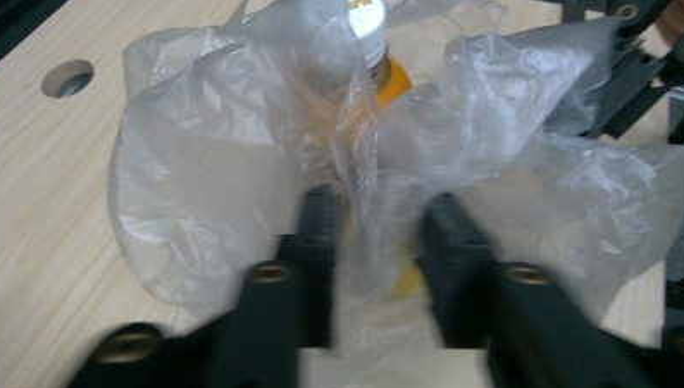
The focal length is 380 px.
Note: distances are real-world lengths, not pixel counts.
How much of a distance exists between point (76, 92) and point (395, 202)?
1.261 ft

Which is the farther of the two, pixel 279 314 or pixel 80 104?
pixel 80 104

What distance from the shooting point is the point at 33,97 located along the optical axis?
1.141 ft

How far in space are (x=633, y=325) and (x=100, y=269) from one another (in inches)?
13.95

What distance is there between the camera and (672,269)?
860 mm

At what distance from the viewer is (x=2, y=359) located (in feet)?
0.792

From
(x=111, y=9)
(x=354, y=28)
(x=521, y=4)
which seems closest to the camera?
(x=354, y=28)

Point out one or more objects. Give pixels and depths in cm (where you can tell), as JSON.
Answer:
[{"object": "bag", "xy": [366, 183]}, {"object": "bottle", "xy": [383, 69], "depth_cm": 12.8}]

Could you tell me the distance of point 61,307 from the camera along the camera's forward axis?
254mm

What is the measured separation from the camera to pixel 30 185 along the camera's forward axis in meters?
0.302

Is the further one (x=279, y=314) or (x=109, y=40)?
(x=109, y=40)

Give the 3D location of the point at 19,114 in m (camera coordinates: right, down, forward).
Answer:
(-0.294, -0.072, 0.339)

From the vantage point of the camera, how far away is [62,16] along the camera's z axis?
0.400 meters

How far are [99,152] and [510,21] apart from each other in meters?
0.392

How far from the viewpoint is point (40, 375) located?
235 mm

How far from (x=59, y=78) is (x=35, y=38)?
6.8 centimetres

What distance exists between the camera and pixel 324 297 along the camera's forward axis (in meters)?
0.074

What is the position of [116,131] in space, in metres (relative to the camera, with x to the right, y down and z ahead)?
(-0.195, -0.054, 0.322)
